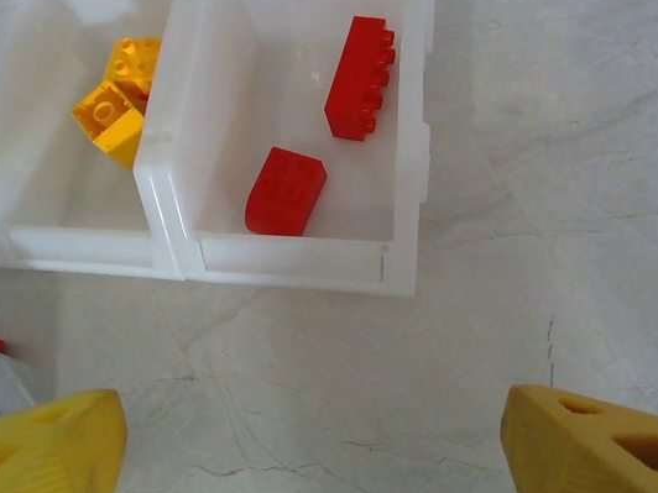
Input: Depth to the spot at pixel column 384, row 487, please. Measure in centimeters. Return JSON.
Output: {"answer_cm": 23.7}
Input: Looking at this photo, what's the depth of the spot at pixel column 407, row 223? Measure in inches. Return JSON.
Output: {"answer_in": 8.3}
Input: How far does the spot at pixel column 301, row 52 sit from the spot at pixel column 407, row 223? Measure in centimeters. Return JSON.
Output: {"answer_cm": 16.3}
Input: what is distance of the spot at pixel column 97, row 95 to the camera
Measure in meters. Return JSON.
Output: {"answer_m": 0.285}
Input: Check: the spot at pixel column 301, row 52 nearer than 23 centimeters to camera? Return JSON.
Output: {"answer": false}
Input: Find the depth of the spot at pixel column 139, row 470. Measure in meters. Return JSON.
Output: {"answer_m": 0.261}
